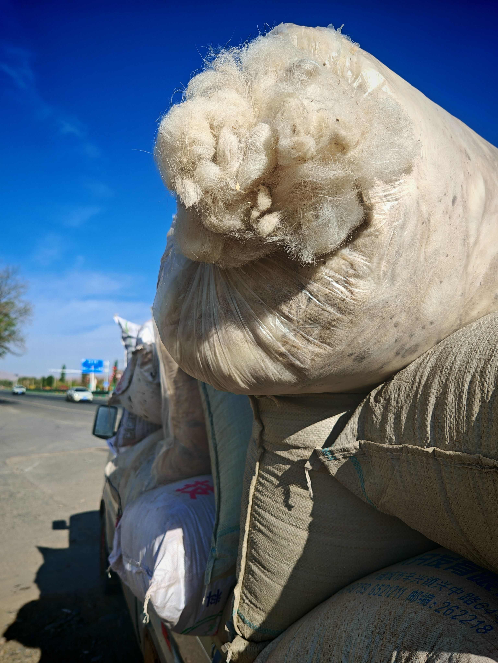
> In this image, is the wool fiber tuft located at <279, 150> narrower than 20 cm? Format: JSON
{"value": false}
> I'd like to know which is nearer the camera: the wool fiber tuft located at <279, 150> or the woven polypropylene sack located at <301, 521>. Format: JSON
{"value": "wool fiber tuft"}
